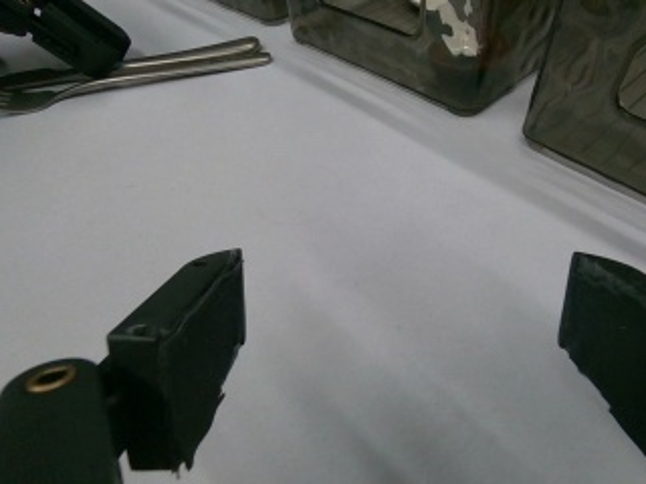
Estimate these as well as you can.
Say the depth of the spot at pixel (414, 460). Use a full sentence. From the lens, the spot at pixel (414, 460) is about 12 cm away.
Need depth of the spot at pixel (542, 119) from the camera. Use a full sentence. From where the picture was taken, the spot at pixel (542, 119) is about 19 cm away.
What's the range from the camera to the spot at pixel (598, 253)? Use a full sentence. The range from the camera to the spot at pixel (598, 253) is 15 cm.
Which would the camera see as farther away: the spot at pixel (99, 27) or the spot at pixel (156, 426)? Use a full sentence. Of the pair the spot at pixel (99, 27) and the spot at pixel (156, 426), the one farther out is the spot at pixel (99, 27).
